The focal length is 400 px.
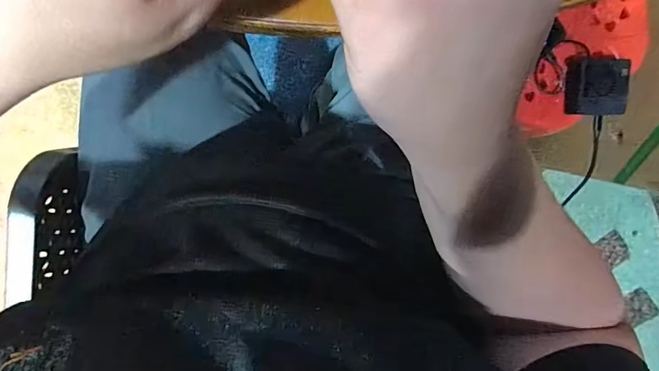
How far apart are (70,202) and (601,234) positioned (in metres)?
1.247

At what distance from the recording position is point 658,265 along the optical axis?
3.766 feet

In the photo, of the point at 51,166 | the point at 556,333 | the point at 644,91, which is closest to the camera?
the point at 556,333

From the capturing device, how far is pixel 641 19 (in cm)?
56.4

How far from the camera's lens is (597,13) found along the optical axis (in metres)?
0.574

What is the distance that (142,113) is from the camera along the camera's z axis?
44.2 cm

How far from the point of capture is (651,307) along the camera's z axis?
117.3 cm

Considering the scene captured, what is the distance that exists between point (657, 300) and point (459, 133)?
140.1 cm

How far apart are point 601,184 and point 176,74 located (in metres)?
1.126

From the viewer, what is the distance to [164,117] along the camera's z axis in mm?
446

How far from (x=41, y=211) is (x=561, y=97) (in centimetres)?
67.5

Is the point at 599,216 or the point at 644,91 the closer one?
the point at 644,91

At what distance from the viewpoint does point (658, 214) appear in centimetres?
114.3

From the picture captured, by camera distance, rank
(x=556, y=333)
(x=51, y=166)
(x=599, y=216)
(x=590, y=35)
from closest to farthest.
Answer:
(x=556, y=333) < (x=51, y=166) < (x=590, y=35) < (x=599, y=216)

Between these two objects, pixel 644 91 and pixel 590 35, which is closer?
pixel 590 35

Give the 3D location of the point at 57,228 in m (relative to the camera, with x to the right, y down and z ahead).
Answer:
(-0.294, 0.046, 0.436)

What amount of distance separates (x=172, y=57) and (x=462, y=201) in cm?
37.1

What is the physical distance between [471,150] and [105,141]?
0.409 m

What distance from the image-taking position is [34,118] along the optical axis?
41.03 inches

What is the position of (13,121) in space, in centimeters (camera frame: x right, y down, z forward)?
(-80.0, -16.1, 102.2)

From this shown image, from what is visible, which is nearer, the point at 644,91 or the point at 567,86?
the point at 567,86

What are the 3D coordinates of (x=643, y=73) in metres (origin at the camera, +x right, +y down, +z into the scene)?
(0.504, -0.180, 0.647)

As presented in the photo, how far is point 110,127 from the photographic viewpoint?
0.440m
